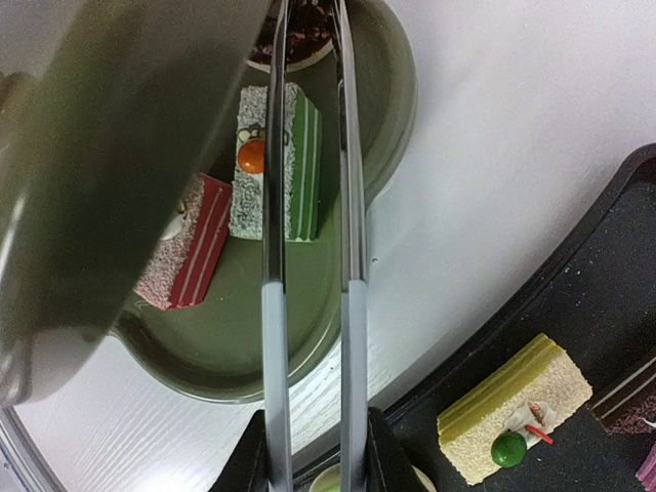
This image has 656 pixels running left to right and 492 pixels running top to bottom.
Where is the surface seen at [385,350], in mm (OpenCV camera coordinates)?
(31, 49, 162)

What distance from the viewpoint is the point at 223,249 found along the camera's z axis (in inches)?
7.10

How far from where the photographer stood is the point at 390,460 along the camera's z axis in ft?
0.207

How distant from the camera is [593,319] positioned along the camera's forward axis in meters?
0.133

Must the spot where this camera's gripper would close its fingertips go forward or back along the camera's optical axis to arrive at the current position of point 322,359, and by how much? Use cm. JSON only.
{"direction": "forward", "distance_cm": 6.6}

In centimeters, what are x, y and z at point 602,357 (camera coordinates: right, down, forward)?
(14.1, 5.5, 13.1)

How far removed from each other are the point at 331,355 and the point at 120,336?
13.0 cm

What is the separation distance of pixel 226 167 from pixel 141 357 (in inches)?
4.82

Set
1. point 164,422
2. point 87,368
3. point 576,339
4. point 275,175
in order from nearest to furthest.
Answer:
point 275,175 → point 576,339 → point 164,422 → point 87,368

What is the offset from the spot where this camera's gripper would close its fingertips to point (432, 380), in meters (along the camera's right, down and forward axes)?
(0.046, 0.002, 0.038)

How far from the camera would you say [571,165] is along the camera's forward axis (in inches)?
5.38

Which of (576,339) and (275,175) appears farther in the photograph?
(576,339)

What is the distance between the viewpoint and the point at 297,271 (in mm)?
168

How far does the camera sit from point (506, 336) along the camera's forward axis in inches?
5.71

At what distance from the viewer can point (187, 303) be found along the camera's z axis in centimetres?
16.6

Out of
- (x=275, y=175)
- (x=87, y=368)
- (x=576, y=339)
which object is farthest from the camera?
(x=87, y=368)

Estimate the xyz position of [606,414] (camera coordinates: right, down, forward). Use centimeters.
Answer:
(13.3, 7.8, 11.3)

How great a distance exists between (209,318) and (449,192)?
0.138m

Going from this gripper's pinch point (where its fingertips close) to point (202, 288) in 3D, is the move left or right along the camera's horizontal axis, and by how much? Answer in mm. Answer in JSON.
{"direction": "left", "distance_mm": 60}

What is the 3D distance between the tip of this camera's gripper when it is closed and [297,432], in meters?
0.095

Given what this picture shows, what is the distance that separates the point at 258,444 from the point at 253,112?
0.126 m

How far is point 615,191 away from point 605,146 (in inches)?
1.45

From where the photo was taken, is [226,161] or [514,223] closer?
[514,223]

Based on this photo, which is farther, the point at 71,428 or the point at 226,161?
the point at 71,428

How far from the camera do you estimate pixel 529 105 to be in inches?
5.58

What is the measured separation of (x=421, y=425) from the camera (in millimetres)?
156

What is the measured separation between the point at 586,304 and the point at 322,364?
135 mm
